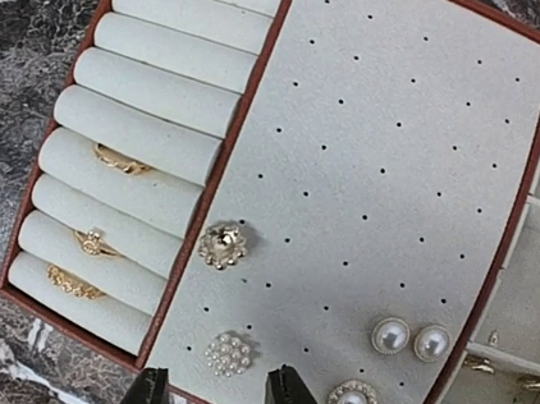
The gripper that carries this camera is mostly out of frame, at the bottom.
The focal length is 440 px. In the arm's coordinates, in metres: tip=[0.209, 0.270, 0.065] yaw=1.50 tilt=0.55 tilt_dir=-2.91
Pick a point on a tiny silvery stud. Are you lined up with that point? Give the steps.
Tiny silvery stud: at (351, 400)
Going straight down, the gripper lands at: (236, 345)
Offset right in the image ≈ 0.036 m
Offset up in the image ≈ -0.017 m
Image right, in the arm's axes = (cos(yaw), sin(yaw)) = (cos(1.50), sin(1.50)) = (0.071, 0.997)
Image up, in the arm's axes = (-sin(yaw), cos(yaw)) = (-0.997, 0.071)
Move = offset right × image right + offset up × image up = 0.036 × (0.071, 0.997) + (-0.017) × (-0.997, 0.071) = (0.020, 0.035) m
New position = tip + move = (0.209, 0.270) + (0.020, 0.035) = (0.229, 0.305) m
Distance to move = √(0.020² + 0.035²) = 0.040 m
Lined up (within 0.02 m)? 0.040 ≥ 0.02, so no
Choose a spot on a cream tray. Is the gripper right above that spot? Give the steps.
Cream tray: at (317, 164)
Going straight down, the gripper lands at: (236, 345)
Offset right in the image ≈ 0.024 m
Offset up in the image ≈ 0.054 m
Image right, in the arm's axes = (cos(yaw), sin(yaw)) = (cos(1.50), sin(1.50)) = (0.071, 0.997)
Image up, in the arm's axes = (-sin(yaw), cos(yaw)) = (-0.997, 0.071)
Move = offset right × image right + offset up × image up = 0.024 × (0.071, 0.997) + 0.054 × (-0.997, 0.071) = (-0.052, 0.028) m
New position = tip + move = (0.209, 0.270) + (-0.052, 0.028) = (0.157, 0.298) m
Distance to move = √((-0.052)² + 0.028²) = 0.059 m
Lined up (within 0.02 m)? 0.059 ≥ 0.02, so no
